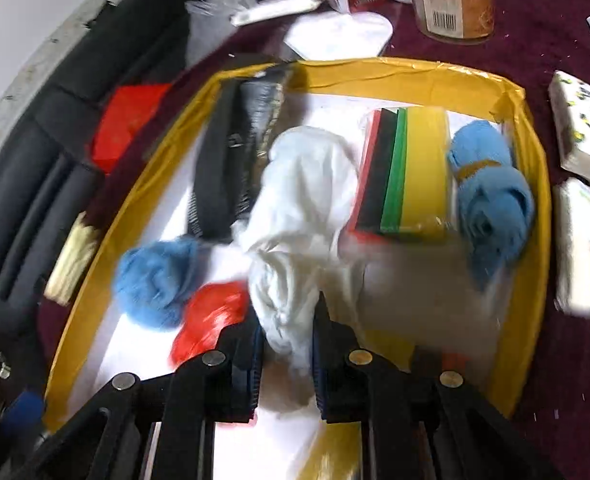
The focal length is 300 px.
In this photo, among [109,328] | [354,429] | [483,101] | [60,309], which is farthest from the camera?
[60,309]

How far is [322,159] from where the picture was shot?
142 millimetres

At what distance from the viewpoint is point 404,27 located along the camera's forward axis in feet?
0.714

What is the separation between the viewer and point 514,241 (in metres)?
0.101

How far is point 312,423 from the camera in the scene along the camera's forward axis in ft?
0.398

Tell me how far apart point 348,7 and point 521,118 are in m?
0.238

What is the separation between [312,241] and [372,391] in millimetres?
67

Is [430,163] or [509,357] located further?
[430,163]

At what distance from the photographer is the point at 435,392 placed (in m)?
0.064

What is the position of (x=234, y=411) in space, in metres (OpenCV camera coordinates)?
(-0.015, 0.044, 0.066)

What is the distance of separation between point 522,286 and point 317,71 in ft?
0.580

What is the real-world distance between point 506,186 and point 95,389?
0.291 meters

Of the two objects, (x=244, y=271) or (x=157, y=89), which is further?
(x=157, y=89)

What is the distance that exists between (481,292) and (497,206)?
0.040 metres

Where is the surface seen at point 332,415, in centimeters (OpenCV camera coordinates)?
(1.0, 4.5, 6.6)

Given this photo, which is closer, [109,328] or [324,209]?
[324,209]

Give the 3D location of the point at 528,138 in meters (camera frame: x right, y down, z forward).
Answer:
(0.112, -0.046, 0.102)

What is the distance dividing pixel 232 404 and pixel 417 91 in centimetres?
18.3

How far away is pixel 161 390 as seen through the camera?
0.068 metres

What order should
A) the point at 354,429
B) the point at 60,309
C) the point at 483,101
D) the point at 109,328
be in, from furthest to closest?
the point at 60,309, the point at 109,328, the point at 483,101, the point at 354,429

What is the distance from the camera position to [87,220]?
24.2cm

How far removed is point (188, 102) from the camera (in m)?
0.276

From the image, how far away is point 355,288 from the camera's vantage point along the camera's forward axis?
124 mm
